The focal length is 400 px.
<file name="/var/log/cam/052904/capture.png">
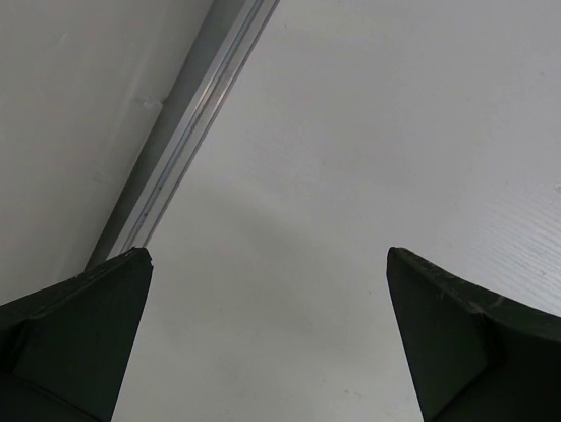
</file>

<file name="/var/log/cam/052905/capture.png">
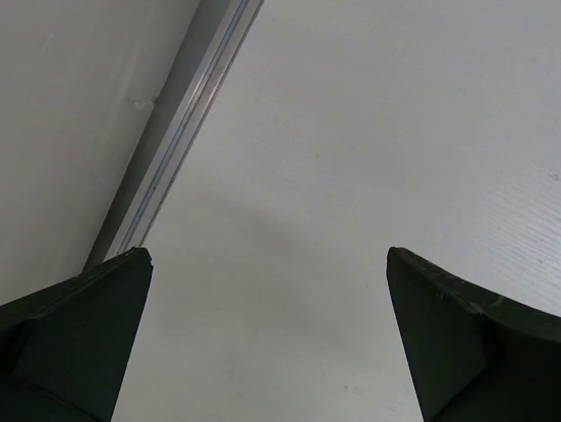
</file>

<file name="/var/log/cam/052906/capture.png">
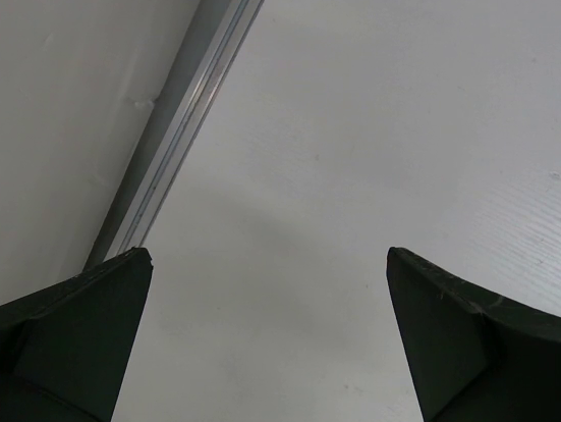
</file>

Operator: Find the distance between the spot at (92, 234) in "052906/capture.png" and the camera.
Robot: I'd say 16 in.
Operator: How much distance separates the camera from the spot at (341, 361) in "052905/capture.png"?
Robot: Looks like 11 in.
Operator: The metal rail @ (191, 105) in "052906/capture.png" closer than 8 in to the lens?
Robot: no
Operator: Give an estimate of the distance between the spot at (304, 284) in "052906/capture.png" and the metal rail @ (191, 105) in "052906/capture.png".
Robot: About 8 in.
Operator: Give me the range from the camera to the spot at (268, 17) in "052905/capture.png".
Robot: The depth is 13 in.
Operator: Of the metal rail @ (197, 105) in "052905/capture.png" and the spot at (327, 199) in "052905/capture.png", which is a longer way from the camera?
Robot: The more distant is the metal rail @ (197, 105) in "052905/capture.png".
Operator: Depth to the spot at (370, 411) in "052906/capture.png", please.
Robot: Looks like 11 in.
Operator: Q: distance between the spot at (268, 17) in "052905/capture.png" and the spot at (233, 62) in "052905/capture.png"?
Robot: Roughly 2 in.
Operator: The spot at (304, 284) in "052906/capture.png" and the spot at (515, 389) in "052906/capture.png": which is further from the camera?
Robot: I think the spot at (304, 284) in "052906/capture.png".
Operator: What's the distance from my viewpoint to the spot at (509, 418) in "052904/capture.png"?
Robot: Estimated at 3 in.
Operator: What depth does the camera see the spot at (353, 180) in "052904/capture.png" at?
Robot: About 11 in.
